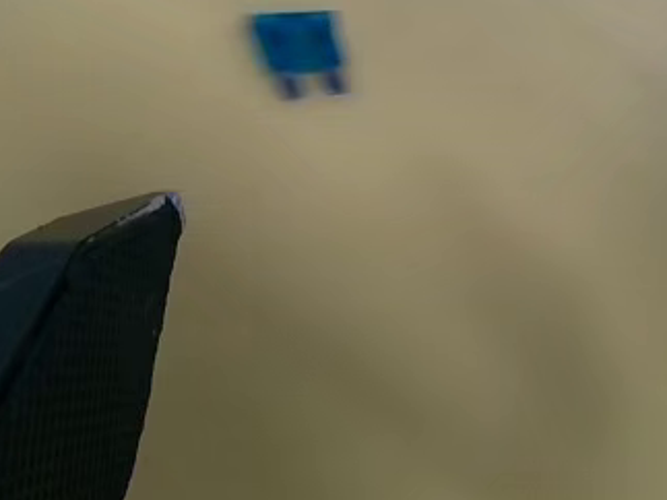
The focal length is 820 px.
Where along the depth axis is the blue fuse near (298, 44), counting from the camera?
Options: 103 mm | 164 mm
164 mm
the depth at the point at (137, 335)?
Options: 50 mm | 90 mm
90 mm
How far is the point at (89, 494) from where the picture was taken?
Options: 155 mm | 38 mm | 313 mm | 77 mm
77 mm
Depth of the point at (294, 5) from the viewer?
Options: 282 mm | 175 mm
175 mm
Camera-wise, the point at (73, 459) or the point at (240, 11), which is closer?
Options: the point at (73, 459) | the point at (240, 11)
the point at (73, 459)
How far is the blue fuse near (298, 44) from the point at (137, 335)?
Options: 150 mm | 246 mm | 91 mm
91 mm
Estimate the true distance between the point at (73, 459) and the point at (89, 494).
5 mm.
